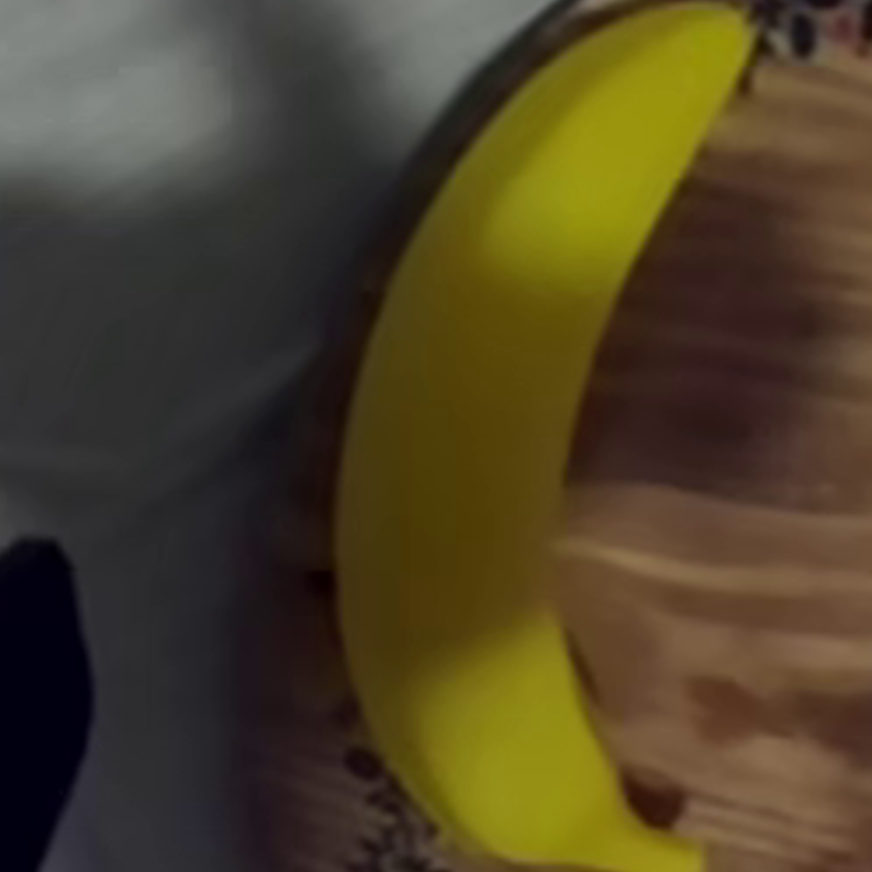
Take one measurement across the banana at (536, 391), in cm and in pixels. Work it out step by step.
True span ~ 12.0 cm
Edges: (509, 860), (557, 56)
Apparent span = sqrt((557 - 509)**2 + (860 - 56)**2) = 805 px
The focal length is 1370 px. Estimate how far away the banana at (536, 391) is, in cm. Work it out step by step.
Depth = focal length * true span / apparent span = 1370 * 12.0 / 805 = 20.4 cm
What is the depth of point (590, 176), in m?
0.189
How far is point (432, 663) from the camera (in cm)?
18.5
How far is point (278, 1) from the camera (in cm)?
21.8
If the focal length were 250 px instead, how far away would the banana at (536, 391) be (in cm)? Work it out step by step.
Depth = focal length * true span / apparent span = 250 * 12.0 / 805 = 3.7 cm
